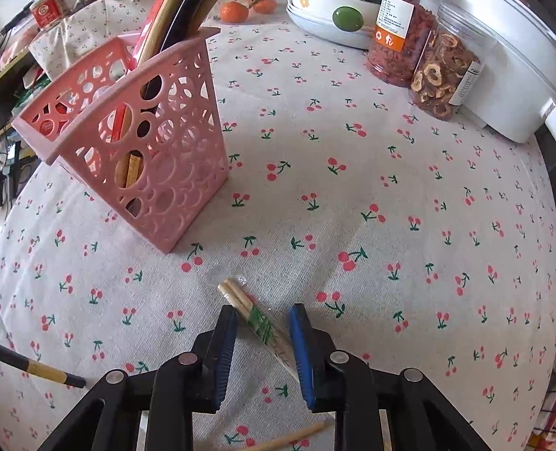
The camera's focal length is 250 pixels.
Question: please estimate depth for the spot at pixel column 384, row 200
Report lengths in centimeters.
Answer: 15.4cm

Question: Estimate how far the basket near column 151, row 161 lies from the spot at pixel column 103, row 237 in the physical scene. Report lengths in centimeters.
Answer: 9.2cm

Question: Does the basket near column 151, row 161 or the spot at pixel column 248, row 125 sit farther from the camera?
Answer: the spot at pixel column 248, row 125

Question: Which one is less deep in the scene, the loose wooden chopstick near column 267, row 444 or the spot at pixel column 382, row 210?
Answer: the loose wooden chopstick near column 267, row 444

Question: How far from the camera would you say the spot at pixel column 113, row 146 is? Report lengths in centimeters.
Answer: 6.5cm

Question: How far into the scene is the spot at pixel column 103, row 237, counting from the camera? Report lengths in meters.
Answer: 0.138m

